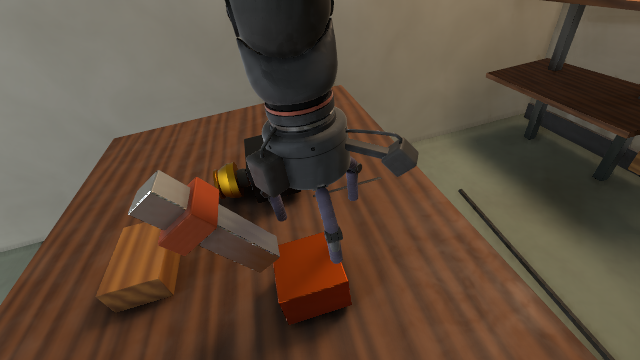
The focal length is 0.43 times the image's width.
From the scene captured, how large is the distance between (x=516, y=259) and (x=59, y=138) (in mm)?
2427

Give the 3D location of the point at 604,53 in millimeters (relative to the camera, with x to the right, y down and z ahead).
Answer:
(1672, -743, 1672)

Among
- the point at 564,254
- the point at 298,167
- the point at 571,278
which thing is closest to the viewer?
the point at 298,167

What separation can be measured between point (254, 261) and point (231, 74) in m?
1.483

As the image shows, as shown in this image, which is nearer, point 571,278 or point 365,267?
point 365,267

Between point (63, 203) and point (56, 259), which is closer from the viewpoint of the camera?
point (56, 259)

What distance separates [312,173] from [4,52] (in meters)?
1.850

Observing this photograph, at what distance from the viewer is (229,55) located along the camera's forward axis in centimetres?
152.3

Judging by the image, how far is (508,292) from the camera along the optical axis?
38.0cm

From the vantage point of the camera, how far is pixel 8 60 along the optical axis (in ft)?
4.305

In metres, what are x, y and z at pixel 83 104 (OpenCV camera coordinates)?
(-1.238, -0.395, 1.491)

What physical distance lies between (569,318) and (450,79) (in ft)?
4.865

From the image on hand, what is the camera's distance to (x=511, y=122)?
2207 millimetres

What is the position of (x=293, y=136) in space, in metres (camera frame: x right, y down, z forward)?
(-0.023, -0.038, 0.248)

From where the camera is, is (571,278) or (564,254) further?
(564,254)

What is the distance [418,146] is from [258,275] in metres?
1.919

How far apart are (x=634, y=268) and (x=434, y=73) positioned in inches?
55.15

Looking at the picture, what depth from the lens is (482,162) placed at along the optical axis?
1.890 m

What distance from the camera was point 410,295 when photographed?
396 mm

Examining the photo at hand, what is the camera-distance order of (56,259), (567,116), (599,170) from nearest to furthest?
(56,259) < (599,170) < (567,116)

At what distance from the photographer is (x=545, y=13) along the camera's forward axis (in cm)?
182.6

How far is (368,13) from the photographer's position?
1570 mm

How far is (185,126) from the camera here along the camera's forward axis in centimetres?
94.3
